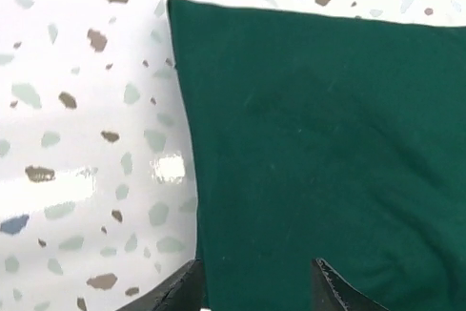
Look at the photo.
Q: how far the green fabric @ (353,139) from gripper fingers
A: Approximately 0.155 m.
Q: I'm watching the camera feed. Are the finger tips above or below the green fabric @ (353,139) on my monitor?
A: Below.
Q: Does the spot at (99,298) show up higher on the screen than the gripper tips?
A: No.
